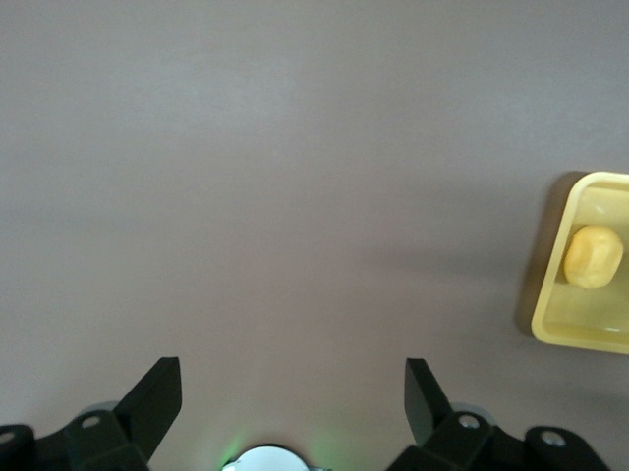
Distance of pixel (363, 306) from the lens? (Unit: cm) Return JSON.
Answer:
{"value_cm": 60.3}
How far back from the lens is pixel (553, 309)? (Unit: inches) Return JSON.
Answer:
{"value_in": 22.7}
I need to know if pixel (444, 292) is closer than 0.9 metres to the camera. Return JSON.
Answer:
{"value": true}
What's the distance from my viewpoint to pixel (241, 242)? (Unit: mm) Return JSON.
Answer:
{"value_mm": 596}
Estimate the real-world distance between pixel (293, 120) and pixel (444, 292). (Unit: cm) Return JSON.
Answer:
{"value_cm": 34.4}
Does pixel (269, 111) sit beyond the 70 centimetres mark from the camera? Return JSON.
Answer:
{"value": false}
